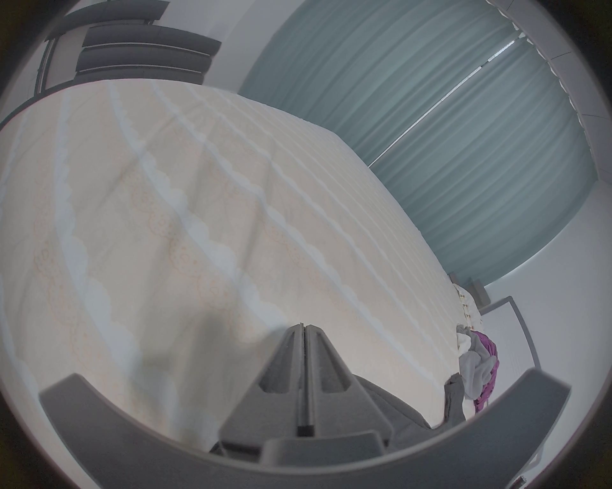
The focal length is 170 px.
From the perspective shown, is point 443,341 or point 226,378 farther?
point 443,341

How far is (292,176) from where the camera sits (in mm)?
230

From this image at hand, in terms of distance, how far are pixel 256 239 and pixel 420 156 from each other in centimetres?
144.5

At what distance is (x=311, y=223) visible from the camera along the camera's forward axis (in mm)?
195

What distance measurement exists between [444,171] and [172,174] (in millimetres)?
1552

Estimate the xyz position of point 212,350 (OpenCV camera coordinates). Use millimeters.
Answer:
(-50, 57, 72)

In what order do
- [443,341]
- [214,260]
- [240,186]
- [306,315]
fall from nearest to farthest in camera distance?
[214,260] < [306,315] < [240,186] < [443,341]

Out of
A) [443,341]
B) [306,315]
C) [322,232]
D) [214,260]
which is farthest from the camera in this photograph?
[443,341]

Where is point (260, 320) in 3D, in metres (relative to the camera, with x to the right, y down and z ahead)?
(-0.029, 0.050, 0.100)

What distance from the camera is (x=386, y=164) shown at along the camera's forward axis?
116.5cm

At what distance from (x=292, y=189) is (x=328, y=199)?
2.89 inches

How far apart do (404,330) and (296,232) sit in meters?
0.21

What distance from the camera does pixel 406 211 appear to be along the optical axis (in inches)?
49.57

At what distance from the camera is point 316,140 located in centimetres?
48.4

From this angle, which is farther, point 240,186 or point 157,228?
point 240,186

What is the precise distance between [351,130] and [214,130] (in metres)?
1.35

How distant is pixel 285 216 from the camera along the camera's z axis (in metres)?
0.17

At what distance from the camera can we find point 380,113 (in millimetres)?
997

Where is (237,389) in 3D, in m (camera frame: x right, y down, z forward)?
(-0.037, 0.079, 0.068)

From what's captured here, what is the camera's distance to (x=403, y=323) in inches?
8.39

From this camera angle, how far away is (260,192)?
167 mm

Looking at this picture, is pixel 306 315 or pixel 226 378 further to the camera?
pixel 306 315

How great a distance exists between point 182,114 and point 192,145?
0.09 m
